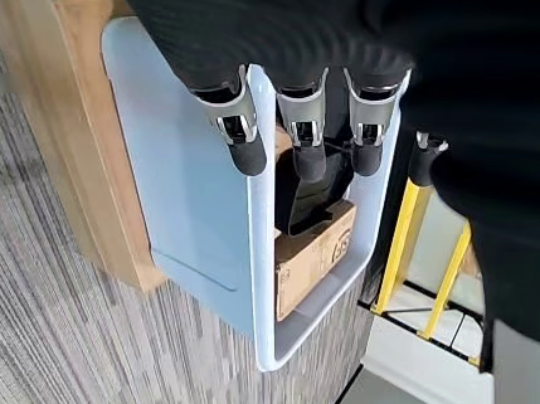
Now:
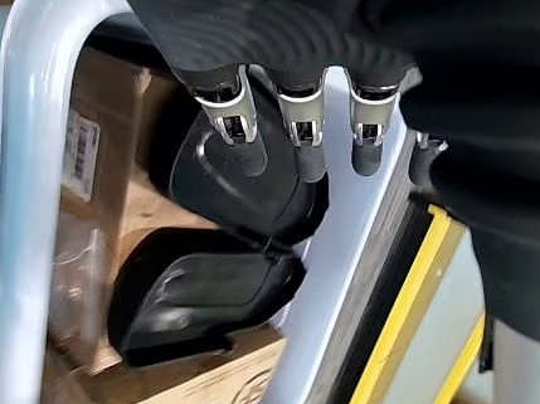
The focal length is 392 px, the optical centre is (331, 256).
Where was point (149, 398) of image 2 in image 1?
[297, 254]
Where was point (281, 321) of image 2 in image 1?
[347, 195]
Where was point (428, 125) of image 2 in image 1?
on the gripper
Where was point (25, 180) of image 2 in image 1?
[265, 138]
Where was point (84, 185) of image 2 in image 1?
hidden
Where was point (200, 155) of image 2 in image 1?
hidden
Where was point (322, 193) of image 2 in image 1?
hidden
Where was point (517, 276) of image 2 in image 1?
on the gripper
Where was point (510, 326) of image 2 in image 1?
on the gripper
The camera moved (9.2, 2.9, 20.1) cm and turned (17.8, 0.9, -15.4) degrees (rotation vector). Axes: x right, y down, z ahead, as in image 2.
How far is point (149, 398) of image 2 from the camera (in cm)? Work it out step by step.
Same point in image 1: (297, 254)
Lens distortion: small
With the camera's turn undone = (297, 254) rotated by (-17.8, -0.9, 15.4) degrees = (274, 368)
Shift in x = 274 - 149 = 125 px
Pixels from centre = 274 - 331 = -57 px
Depth = (focal length × move right - pixels from centre × move ahead) / shift = (392 × 9.2 - (-57) × 20.1) / 125 = (3606.4 - (-1145.7)) / 125 = 4752.1 / 125 = 38.0 cm
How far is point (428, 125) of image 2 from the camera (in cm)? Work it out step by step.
Same point in image 1: it moves with the camera, so can't triangulate
Estimated depth ≈ 6.4 cm
